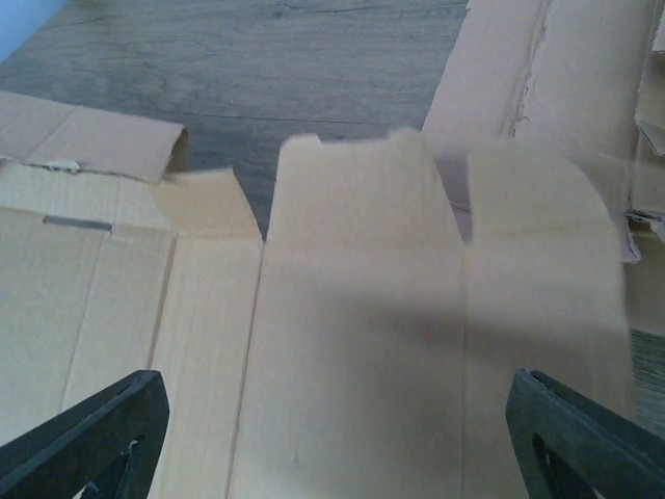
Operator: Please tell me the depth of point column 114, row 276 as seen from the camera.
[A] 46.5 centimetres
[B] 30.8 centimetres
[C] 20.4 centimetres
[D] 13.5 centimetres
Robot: C
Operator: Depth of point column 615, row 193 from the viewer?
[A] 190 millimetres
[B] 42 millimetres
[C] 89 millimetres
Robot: A
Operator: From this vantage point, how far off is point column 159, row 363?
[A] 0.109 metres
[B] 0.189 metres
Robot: B
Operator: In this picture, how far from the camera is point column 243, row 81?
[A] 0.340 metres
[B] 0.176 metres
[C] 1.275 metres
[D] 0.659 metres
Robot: A
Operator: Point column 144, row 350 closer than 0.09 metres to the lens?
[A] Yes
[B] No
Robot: B
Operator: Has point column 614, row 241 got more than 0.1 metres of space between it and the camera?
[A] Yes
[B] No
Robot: A
